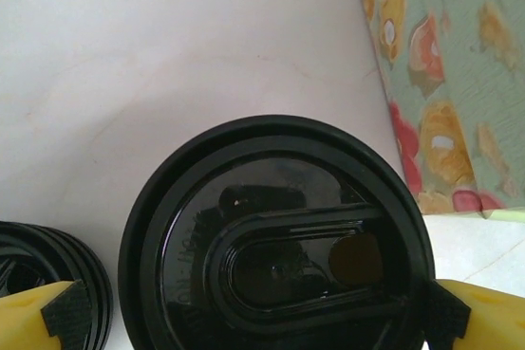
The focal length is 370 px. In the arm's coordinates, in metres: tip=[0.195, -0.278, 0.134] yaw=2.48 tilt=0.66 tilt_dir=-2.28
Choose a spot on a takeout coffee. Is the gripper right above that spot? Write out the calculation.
Takeout coffee: pixel (274, 256)
Spot straight below the gripper: (251, 294)
Error right in the picture ~ 0.007 m
Error up in the picture ~ 0.011 m
Picture right, in the arm's axes = (cos(yaw), sin(yaw)) = (cos(2.48), sin(2.48)) = (-0.789, 0.614)
Picture up, in the arm's axes = (-sin(yaw), cos(yaw)) = (-0.614, -0.789)
Move = error right * picture right + error up * picture up = 0.007 * (-0.789, 0.614) + 0.011 * (-0.614, -0.789) = (-0.012, -0.004) m
New position = tip + move = (0.195, -0.278) + (-0.012, -0.004) = (0.183, -0.282) m
Length of the move = sqrt((-0.012)**2 + (-0.004)**2) = 0.013 m
Lined up (within 0.02 m)? 0.013 < 0.02, so yes
